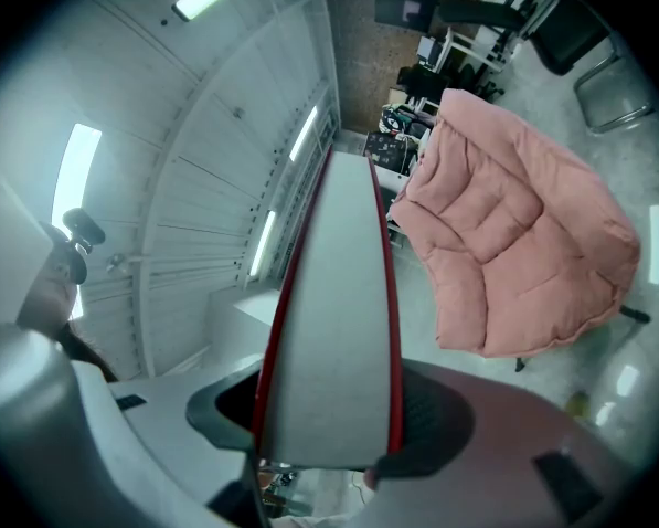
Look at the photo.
distance to pixel 264,250 minus distance to pixel 355,327: 11.7 feet.
depth order pixel 325,137 vs pixel 209,329 - farther: Pixel 325,137.
pixel 412,262 z-depth: 8.2 feet.
measured depth of pixel 266,156: 8.3 feet.
distance from pixel 412,262 to pixel 264,250: 9.9 feet.
pixel 279,149 depth (from camera): 9.2 feet.
